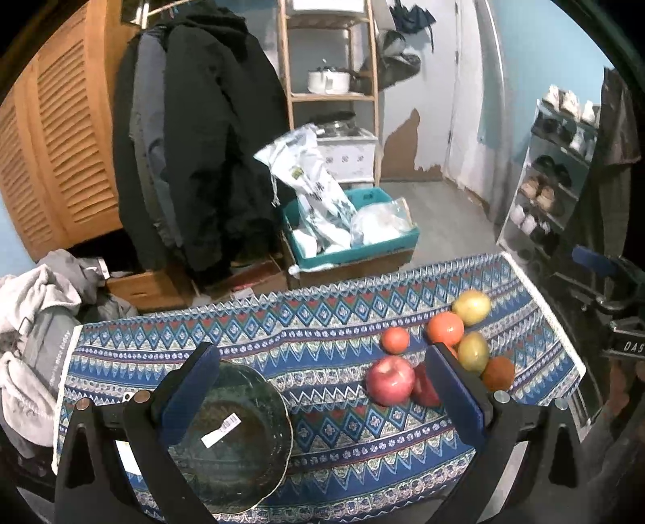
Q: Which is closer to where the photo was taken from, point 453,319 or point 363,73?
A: Point 453,319, it seems.
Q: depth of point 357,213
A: Roughly 25.2 inches.
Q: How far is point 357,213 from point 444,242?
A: Looks like 29.9 inches.
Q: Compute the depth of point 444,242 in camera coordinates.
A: Close to 46.0 inches.
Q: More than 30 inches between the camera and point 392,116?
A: Yes
